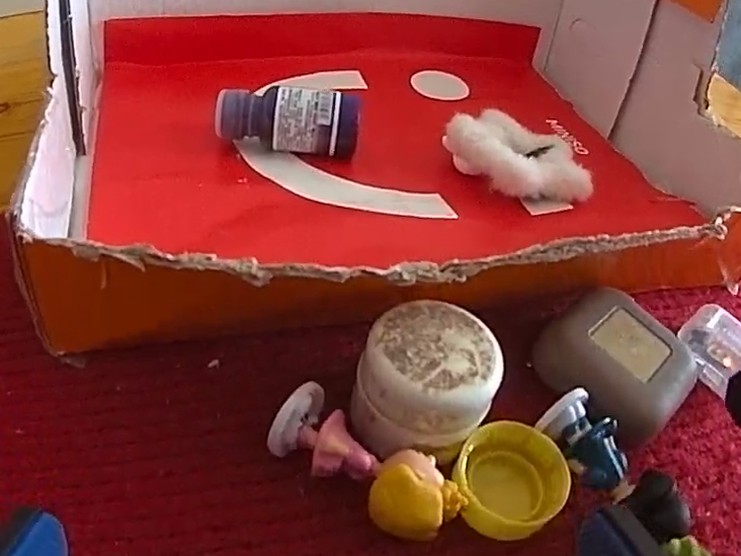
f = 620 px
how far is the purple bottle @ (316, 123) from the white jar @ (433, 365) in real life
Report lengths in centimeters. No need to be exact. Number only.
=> 13
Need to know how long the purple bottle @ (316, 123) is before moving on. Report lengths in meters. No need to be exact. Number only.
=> 0.06
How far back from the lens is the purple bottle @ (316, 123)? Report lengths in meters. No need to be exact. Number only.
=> 0.24
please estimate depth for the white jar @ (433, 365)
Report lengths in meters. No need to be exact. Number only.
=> 0.15
